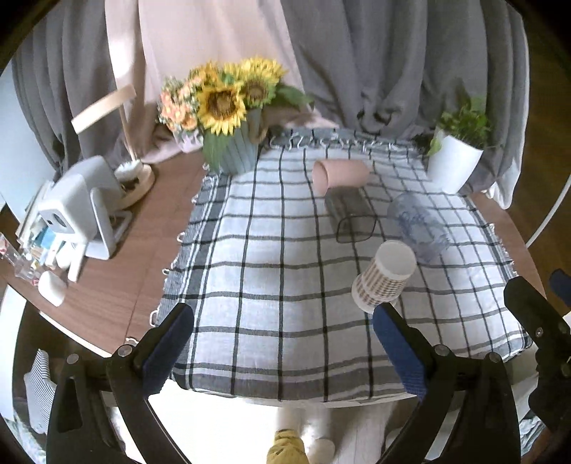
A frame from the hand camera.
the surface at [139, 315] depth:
28.9 cm
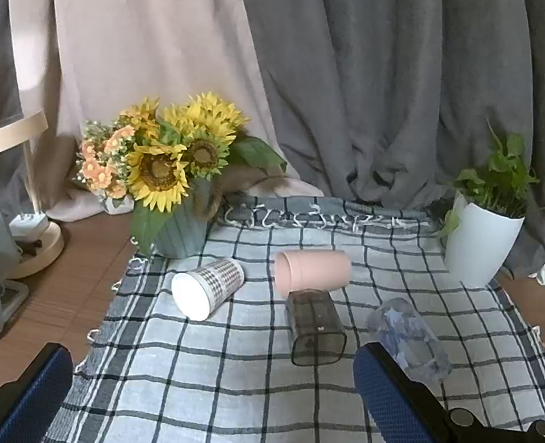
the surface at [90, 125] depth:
41.0 cm
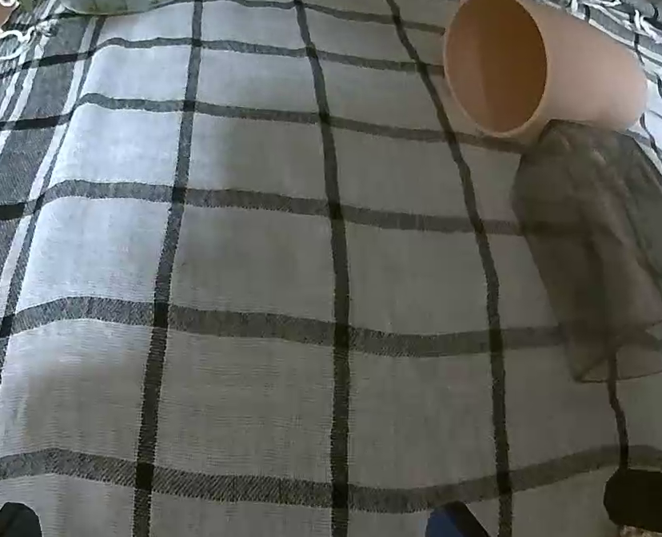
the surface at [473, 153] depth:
22.5 cm
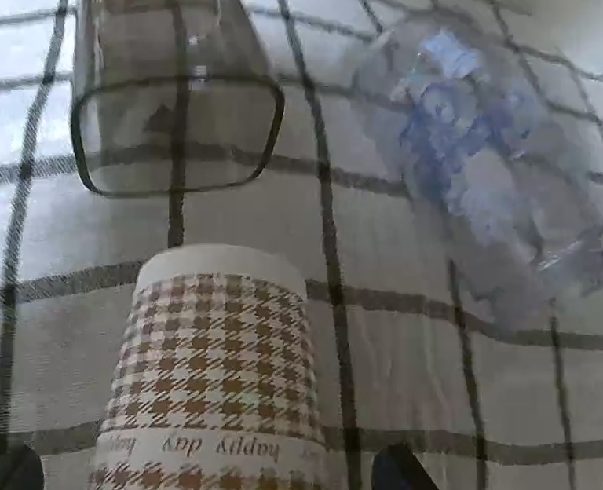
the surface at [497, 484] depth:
16.6 cm
